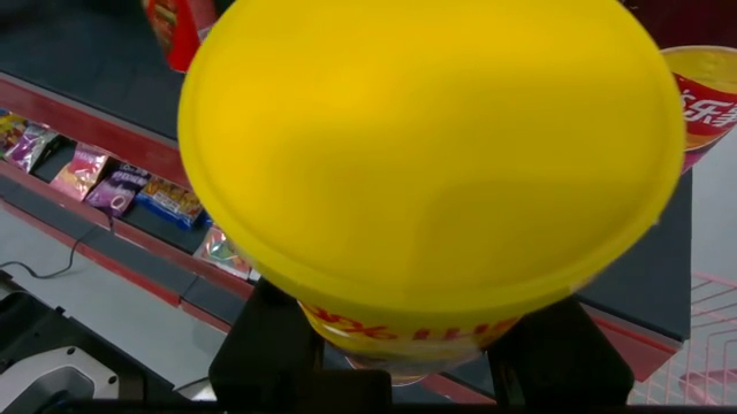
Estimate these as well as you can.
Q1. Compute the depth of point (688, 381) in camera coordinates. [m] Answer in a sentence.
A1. Relative to the camera, point (688, 381) sits at a depth of 0.739 m.

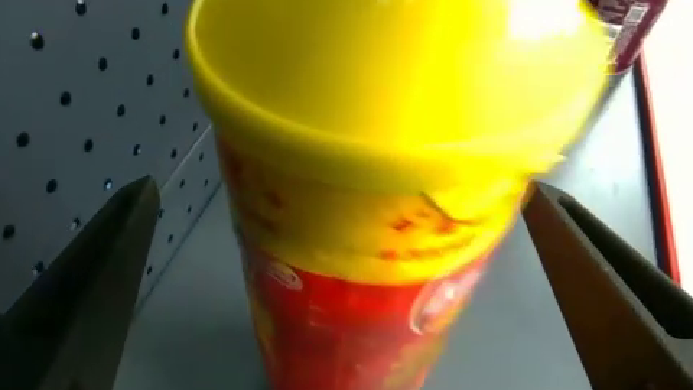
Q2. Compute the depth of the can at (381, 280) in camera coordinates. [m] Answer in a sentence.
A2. Relative to the camera, the can at (381, 280) sits at a depth of 0.099 m.

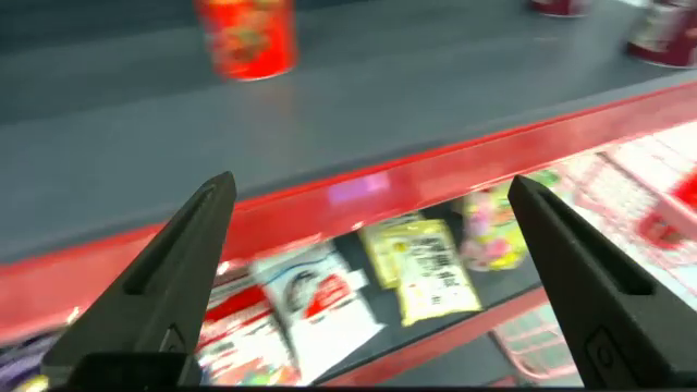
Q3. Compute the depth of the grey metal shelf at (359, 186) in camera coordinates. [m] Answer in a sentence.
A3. Relative to the camera, the grey metal shelf at (359, 186) sits at a depth of 0.239 m.

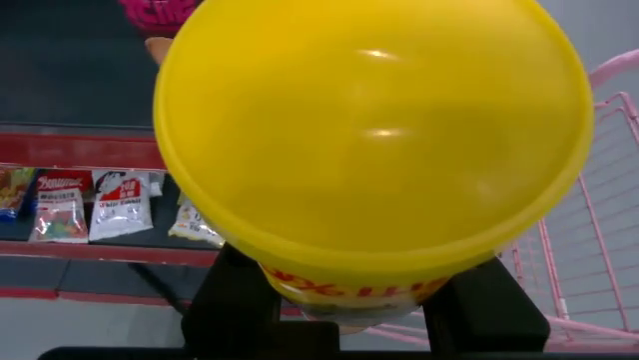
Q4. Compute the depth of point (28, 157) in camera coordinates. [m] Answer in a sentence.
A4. Relative to the camera, point (28, 157) sits at a depth of 0.335 m.

